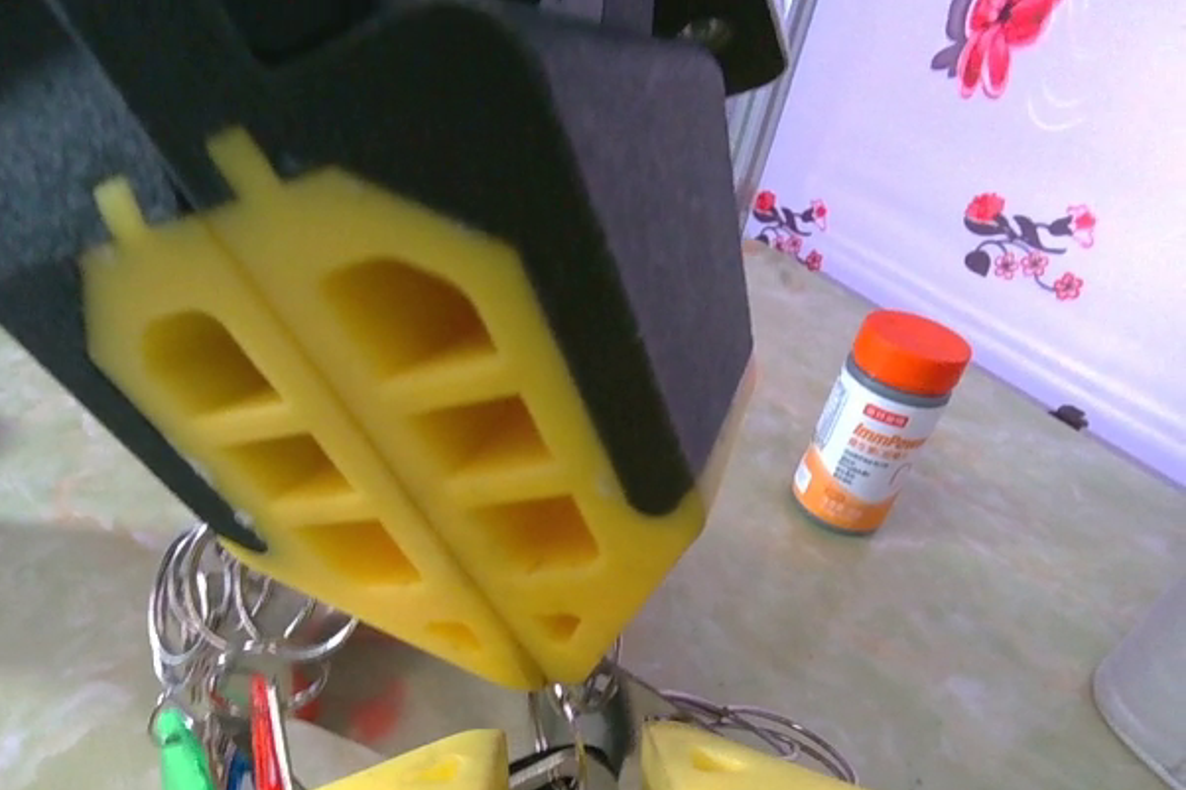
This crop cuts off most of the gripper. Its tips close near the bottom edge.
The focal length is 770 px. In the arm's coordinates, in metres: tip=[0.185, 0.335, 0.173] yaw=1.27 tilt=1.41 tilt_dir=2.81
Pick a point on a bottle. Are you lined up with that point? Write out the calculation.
Bottle: pixel (903, 367)
Going straight down, the gripper lands at: (575, 763)
Offset right in the picture ≈ 0.166 m
Offset up in the picture ≈ 0.260 m
Picture right, in the arm's axes = (cos(yaw), sin(yaw)) = (cos(1.27), sin(1.27)) = (0.296, 0.955)
Picture up, in the arm's axes = (-sin(yaw), cos(yaw)) = (-0.955, 0.296)
Move = offset right · picture right + offset up · picture up = 0.166 · (0.296, 0.955) + 0.260 · (-0.955, 0.296) = (-0.199, 0.235) m
Target = tip + move = (0.185, 0.335) + (-0.199, 0.235) = (-0.014, 0.570) m
Length of the move = √((-0.199)² + 0.235²) = 0.308 m
Lined up (within 0.02 m)? 0.308 ≥ 0.02, so no
